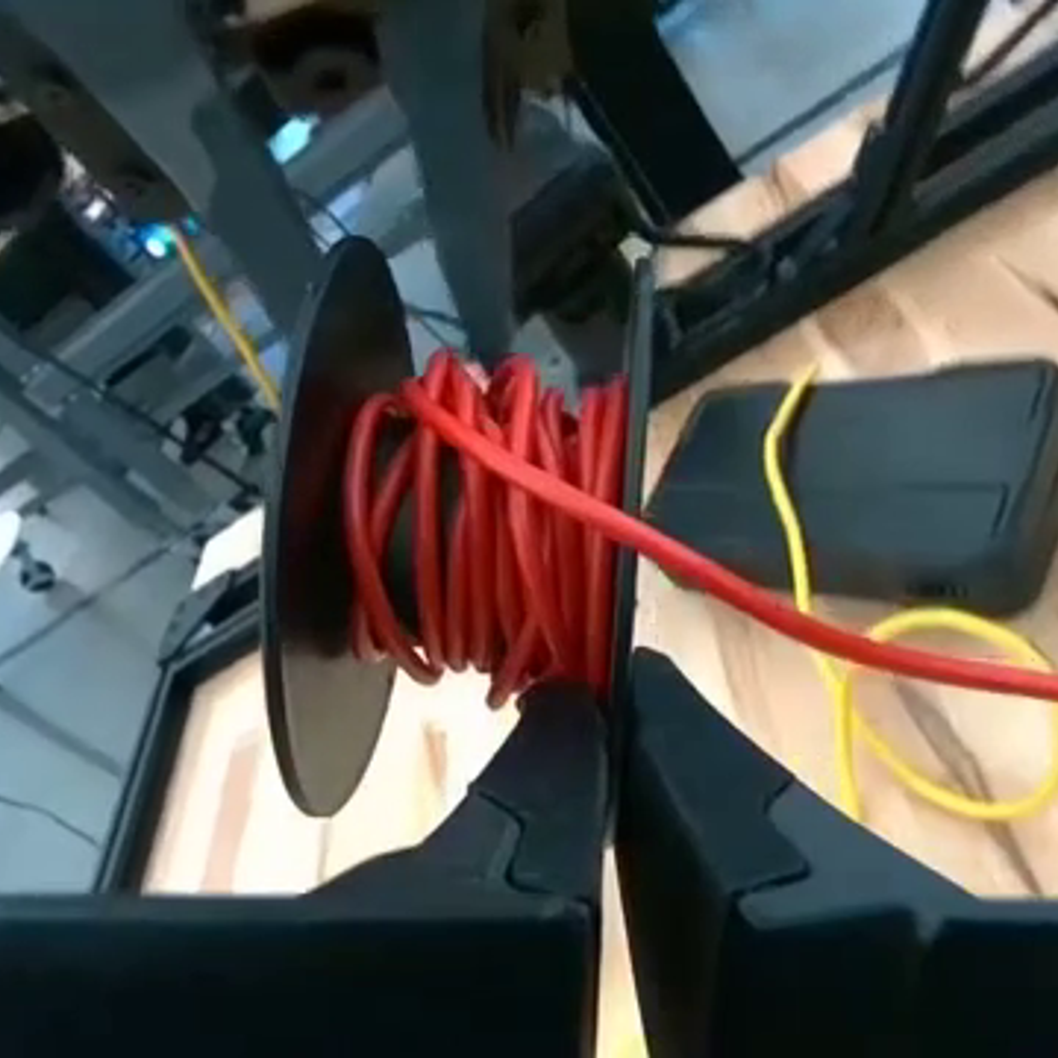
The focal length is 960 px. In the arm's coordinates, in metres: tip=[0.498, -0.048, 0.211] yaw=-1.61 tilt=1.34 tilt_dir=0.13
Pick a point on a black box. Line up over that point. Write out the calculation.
Black box: pixel (868, 483)
Going straight down, the gripper lands at: (612, 704)
Offset right in the image ≈ 0.028 m
Offset up in the image ≈ 0.213 m
Image right, in the arm's axes = (cos(yaw), sin(yaw)) = (cos(-1.61), sin(-1.61)) = (-0.039, -0.999)
Image up, in the arm's axes = (-sin(yaw), cos(yaw)) = (0.999, -0.039)
Move = offset right × image right + offset up × image up = 0.028 × (-0.039, -0.999) + 0.213 × (0.999, -0.039) = (0.212, -0.036) m
Goal = tip + move = (0.498, -0.048) + (0.212, -0.036) = (0.710, -0.084) m
Length of the move = √(0.212² + (-0.036)²) = 0.215 m
Already lined up (within 0.02 m)? 0.215 ≥ 0.02, so no
